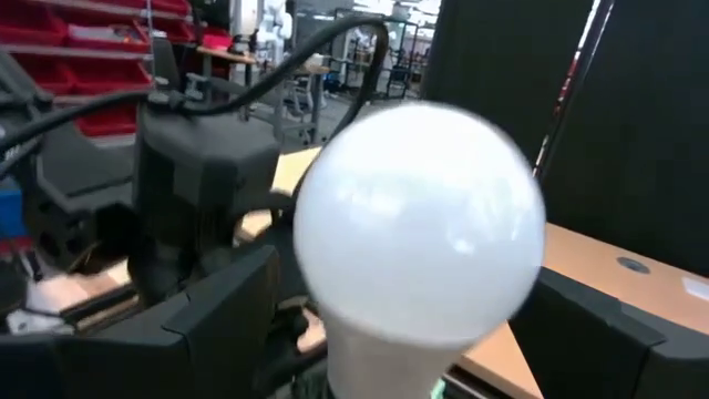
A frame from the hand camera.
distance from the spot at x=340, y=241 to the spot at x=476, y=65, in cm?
127.7 cm
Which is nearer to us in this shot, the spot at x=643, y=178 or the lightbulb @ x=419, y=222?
the lightbulb @ x=419, y=222
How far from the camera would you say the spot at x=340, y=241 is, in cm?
7.1 cm
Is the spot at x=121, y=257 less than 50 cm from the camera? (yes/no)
yes
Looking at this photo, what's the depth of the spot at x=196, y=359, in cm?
6.1 cm
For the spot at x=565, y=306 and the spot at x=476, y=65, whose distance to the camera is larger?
the spot at x=476, y=65
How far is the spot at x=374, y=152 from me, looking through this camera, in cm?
7.2 cm
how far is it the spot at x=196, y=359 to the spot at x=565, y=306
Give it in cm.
7.3 cm
